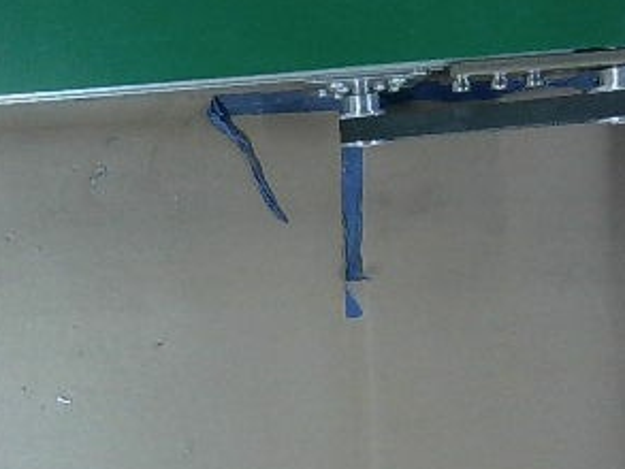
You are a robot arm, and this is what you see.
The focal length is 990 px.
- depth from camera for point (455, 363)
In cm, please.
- 47.0 centimetres.
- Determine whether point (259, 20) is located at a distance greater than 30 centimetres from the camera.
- Yes.
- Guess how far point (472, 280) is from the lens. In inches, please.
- 18.5 inches.
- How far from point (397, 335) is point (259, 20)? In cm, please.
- 16.4 centimetres.
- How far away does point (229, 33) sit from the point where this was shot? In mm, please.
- 391 millimetres.
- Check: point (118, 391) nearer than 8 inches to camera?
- No.
